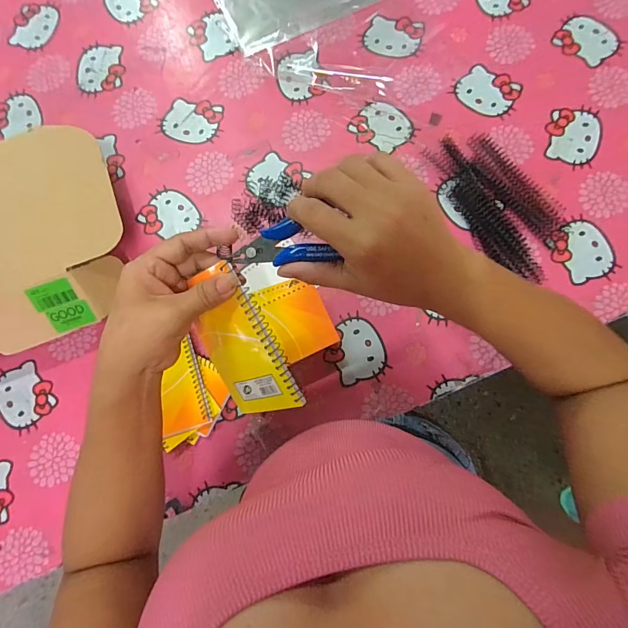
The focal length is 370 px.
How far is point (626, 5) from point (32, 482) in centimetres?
104.8

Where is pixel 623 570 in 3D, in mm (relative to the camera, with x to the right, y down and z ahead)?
(147, 122, 178)

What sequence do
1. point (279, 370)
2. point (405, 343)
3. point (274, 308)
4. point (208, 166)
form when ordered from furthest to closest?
point (208, 166) > point (405, 343) > point (274, 308) > point (279, 370)

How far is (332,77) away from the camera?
0.543 m

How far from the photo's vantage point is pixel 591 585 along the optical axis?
0.171 m

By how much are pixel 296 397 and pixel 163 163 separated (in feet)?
1.361

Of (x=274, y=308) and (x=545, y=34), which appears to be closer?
(x=274, y=308)

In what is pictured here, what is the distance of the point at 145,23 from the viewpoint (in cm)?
57.9

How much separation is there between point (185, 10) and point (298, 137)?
0.933 ft

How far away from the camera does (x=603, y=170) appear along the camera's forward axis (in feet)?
1.646

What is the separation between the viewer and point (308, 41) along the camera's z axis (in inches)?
21.56

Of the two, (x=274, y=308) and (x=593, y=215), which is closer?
(x=274, y=308)

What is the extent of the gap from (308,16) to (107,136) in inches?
13.70

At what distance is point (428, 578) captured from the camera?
0.186m

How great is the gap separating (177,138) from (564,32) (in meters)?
0.579

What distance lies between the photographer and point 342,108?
53.6cm

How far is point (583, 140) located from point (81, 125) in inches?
27.87

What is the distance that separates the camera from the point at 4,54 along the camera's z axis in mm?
578

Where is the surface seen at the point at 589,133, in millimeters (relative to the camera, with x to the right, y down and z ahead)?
(377, -246, 514)

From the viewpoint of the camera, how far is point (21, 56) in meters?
0.578

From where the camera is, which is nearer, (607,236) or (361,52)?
(607,236)

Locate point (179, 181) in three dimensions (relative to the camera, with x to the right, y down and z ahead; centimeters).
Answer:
(-19.0, -18.6, 52.6)

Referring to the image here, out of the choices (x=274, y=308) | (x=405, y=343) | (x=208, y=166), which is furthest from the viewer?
(x=208, y=166)
